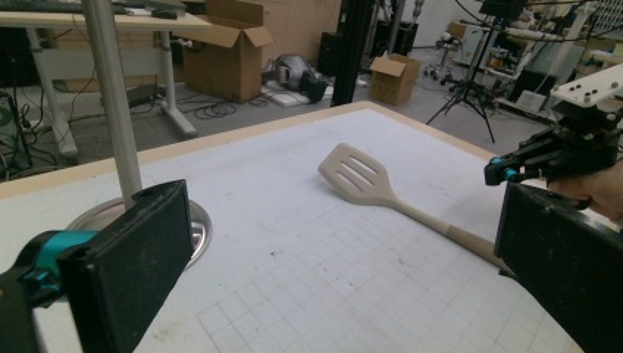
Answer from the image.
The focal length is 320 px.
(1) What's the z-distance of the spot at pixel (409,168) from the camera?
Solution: I'd estimate 560 millimeters.
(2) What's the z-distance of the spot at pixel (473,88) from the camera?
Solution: I'd estimate 3112 millimeters.
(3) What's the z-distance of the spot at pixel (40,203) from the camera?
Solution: I'd estimate 367 millimeters.
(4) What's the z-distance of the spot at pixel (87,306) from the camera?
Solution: I'd estimate 54 millimeters.
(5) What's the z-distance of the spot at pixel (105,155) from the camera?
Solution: I'd estimate 1586 millimeters.
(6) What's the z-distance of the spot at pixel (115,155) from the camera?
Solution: I'd estimate 284 millimeters.
